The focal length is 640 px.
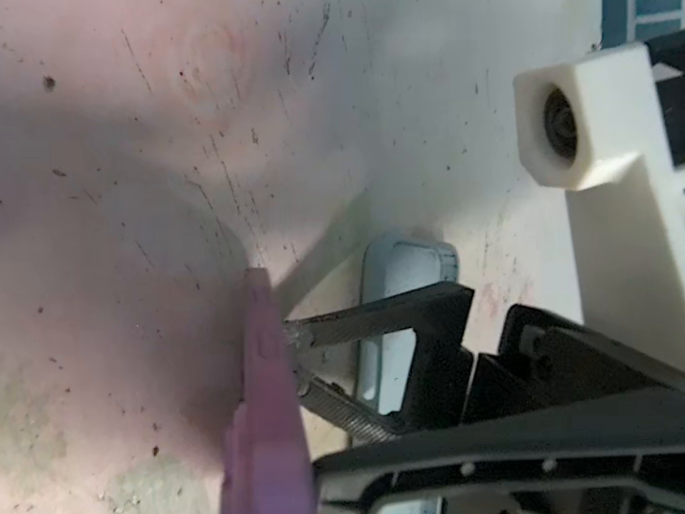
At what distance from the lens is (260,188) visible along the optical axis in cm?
21.4

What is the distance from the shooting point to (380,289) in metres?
0.271

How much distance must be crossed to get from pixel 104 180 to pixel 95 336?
1.51 inches

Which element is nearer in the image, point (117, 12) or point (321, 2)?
point (117, 12)

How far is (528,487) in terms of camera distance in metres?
0.140

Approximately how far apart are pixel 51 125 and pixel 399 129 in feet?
0.551

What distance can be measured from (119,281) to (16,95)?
0.052m

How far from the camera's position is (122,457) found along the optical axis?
0.175m

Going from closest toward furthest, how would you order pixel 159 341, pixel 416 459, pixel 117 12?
pixel 416 459
pixel 117 12
pixel 159 341

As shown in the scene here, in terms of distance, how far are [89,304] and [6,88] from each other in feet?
0.178

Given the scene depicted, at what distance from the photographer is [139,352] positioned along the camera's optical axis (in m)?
0.177

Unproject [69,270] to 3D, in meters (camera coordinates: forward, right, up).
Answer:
(0.157, -0.071, -0.004)

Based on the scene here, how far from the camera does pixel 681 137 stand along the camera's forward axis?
0.538 feet

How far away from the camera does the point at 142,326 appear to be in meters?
0.177

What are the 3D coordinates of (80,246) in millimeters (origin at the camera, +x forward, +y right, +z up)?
(159, -68, 2)

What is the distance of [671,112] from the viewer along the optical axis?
0.532 ft

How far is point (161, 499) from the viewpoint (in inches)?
7.45

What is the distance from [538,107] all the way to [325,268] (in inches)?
4.15

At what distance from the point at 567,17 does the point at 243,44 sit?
13.25 inches

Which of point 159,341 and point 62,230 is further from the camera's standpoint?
point 159,341

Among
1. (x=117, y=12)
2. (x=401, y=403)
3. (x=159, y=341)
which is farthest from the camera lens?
(x=401, y=403)

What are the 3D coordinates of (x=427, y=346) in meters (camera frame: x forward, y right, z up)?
(0.222, 0.027, -0.029)
